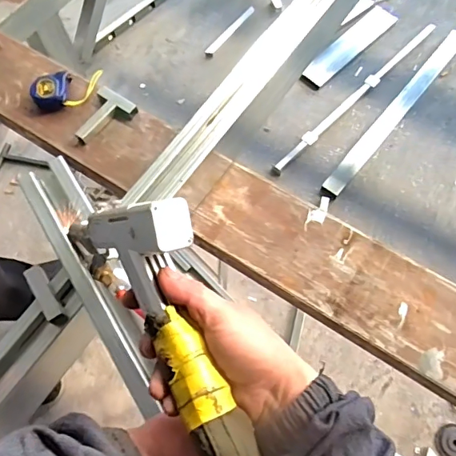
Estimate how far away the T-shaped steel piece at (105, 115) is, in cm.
82.8
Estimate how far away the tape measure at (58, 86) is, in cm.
86.2
